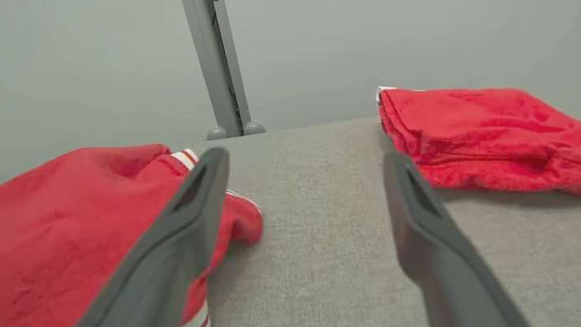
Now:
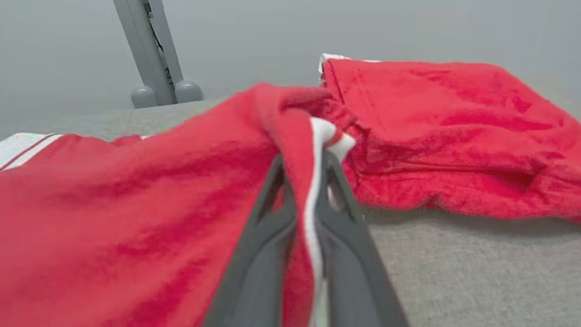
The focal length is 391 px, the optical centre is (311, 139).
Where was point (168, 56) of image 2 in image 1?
[239, 101]
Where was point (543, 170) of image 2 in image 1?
[554, 154]
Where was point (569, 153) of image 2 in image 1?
[578, 146]
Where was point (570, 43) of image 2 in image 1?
out of view
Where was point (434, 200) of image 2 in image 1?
[473, 179]
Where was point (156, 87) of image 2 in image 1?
[228, 128]
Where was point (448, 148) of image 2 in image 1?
[481, 143]
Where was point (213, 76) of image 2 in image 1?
[276, 117]
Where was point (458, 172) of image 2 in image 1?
[490, 161]
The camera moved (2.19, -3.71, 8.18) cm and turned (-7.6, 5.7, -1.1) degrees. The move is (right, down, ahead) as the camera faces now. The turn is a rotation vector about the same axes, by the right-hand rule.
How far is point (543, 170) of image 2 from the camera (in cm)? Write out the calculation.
In image 1: (554, 154)
Lens distortion: small
Corrected for the turn = (554, 154) rotated by (7.6, -5.7, 1.1) degrees = (504, 107)
Shift in y = 107 - 170 = -63 px
Pixels from centre = 107 - 139 = -32 px
Depth = (focal length * move down - pixels from centre * move ahead) / shift = (391 * (-3.71) - (-32) * 8.18) / (-63) = (-1450.61 - (-261.76)) / (-63) = -1188.85 / (-63) = 18.9 cm
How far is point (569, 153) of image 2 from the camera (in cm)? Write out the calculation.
In image 1: (578, 146)
Lens distortion: small
Corrected for the turn = (578, 146) rotated by (7.6, -5.7, 1.1) degrees = (526, 100)
Shift in y = 100 - 153 = -53 px
Pixels from centre = 100 - 139 = -39 px
Depth = (focal length * move down - pixels from centre * move ahead) / shift = (391 * (-3.71) - (-39) * 8.18) / (-53) = (-1450.61 - (-319.02)) / (-53) = -1131.59 / (-53) = 21.4 cm
